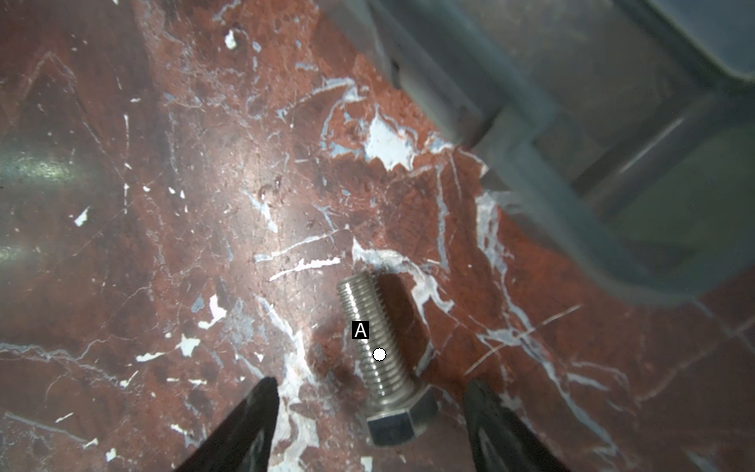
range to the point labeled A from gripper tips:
17 mm
